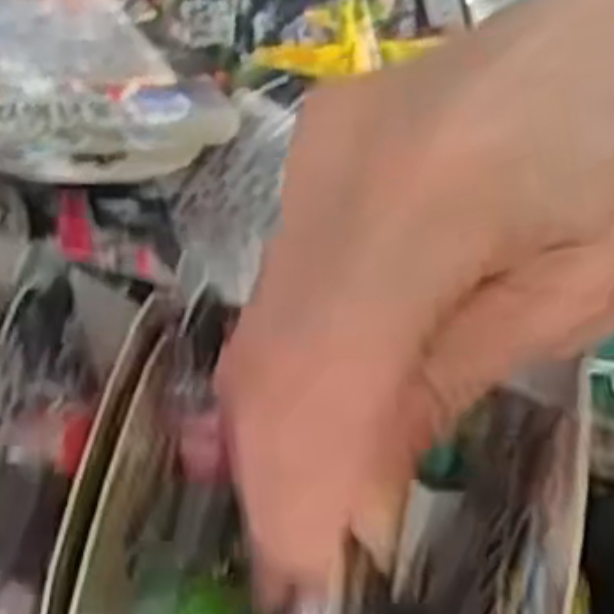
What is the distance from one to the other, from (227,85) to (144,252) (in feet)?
0.262

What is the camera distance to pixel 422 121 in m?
0.165

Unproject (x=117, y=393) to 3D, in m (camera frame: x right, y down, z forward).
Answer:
(-0.032, 0.015, 0.189)

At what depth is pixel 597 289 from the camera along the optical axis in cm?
17.6

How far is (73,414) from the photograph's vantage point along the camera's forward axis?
0.739ft

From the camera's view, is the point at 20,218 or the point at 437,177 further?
the point at 20,218

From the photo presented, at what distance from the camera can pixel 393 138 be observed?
165mm

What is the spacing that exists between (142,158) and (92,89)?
0.042 meters

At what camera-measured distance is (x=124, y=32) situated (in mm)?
463

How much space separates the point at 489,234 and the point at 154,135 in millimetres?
272

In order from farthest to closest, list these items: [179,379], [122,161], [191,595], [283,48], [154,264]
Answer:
1. [283,48]
2. [154,264]
3. [122,161]
4. [179,379]
5. [191,595]

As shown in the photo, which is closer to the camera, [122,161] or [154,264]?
[122,161]

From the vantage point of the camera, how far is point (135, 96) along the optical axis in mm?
425

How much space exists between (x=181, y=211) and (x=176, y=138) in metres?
0.046

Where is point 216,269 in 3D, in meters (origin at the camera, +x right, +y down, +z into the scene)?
(-0.036, -0.015, 0.445)

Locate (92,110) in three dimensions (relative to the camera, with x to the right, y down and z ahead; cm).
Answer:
(-7.8, -7.2, 40.8)

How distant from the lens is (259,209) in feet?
1.505

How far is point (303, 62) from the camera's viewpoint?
1.722 feet

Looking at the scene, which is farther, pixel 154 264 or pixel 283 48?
pixel 283 48

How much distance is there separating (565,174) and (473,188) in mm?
16

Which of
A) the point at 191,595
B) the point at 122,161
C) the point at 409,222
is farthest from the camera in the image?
the point at 122,161

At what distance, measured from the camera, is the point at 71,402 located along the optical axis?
22.7 cm

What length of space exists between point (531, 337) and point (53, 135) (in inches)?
10.15
